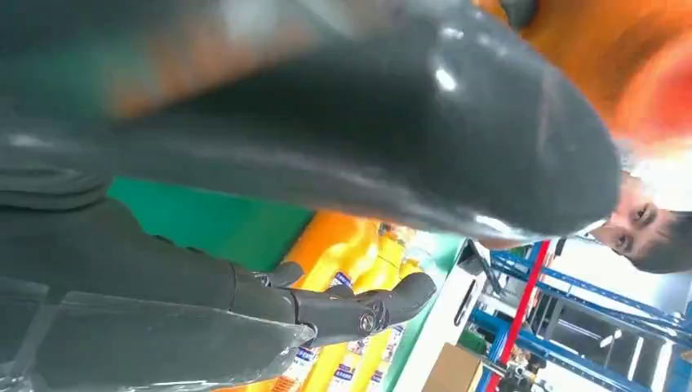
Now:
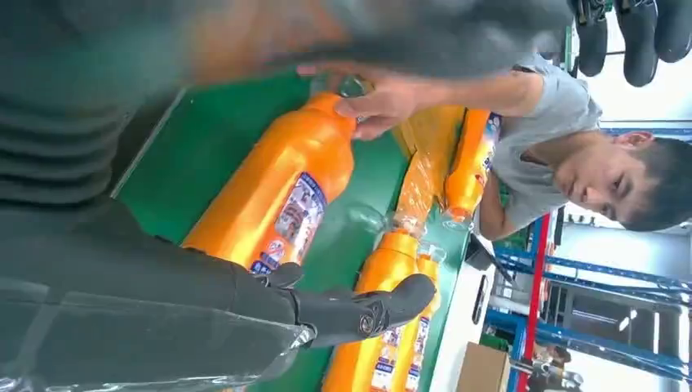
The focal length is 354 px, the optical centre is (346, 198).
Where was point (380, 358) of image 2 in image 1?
[341, 365]
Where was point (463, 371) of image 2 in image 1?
[435, 369]
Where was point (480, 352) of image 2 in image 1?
[455, 353]
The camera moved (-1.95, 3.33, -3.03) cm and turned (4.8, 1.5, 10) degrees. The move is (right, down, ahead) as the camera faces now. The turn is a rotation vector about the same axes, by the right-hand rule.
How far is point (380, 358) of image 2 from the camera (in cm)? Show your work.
Match in image 1: (341, 365)
Lens distortion: small
With the camera's turn undone = (341, 365) rotated by (-4.8, -1.5, -10) degrees = (364, 402)
Shift in y = 402 − 358 = 44 px
Pixels from centre = 402 − 198 = 204 px
Depth = (focal length × move down − pixels from centre × move ahead) ÷ shift = (354 × 3.33 − 204 × (-3.03)) ÷ 44 = (1178.82 − (-618.12)) ÷ 44 = 1796.94 ÷ 44 = 40.8 cm
